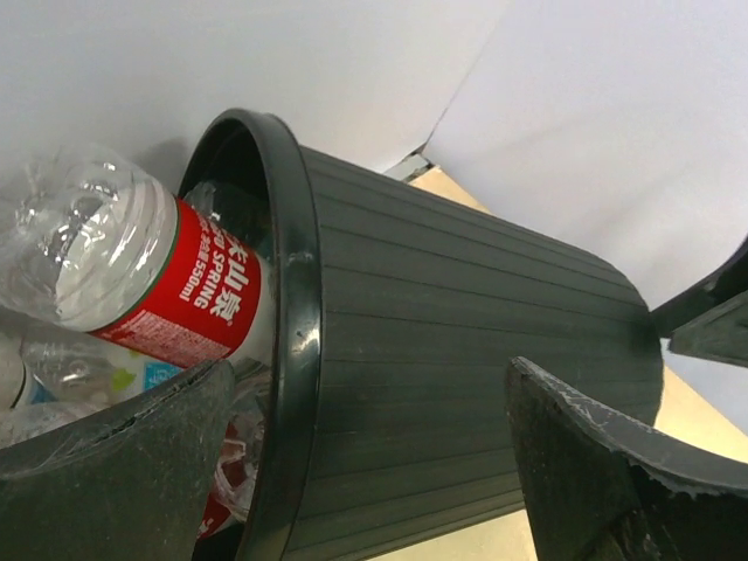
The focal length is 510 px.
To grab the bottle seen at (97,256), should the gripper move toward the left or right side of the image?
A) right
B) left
B

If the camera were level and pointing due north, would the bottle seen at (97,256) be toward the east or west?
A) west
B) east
A

